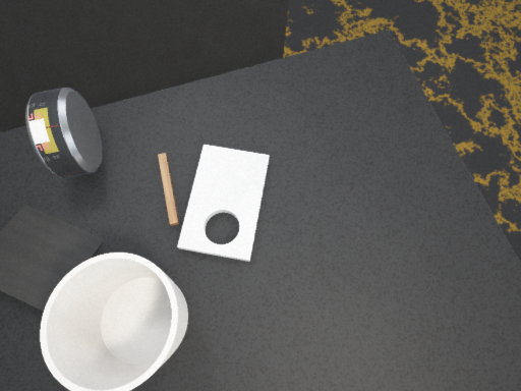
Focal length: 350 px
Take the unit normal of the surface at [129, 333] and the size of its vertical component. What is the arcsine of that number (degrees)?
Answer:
90°
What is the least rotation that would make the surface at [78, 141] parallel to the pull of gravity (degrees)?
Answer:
0°
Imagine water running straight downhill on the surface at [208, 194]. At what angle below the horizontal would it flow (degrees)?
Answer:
0°
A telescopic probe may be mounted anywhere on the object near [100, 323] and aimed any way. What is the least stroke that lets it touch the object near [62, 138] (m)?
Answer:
0.10 m
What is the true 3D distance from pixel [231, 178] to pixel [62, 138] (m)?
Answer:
0.16 m
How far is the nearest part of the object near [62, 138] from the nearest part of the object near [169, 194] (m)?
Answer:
0.06 m
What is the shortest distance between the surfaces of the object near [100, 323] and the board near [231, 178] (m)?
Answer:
0.03 m
